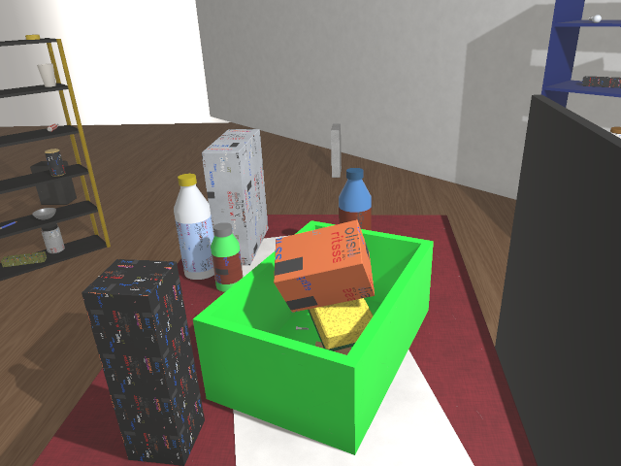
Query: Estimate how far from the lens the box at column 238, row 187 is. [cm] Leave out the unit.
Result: 85.9
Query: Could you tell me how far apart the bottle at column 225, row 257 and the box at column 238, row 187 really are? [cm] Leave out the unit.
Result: 12.8
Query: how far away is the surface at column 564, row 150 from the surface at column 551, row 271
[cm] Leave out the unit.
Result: 21.1
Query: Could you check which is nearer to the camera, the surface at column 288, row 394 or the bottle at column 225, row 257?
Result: surface at column 288, row 394
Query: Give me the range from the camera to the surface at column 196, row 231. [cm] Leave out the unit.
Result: 84.9
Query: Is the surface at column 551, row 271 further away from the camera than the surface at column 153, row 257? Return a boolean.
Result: False
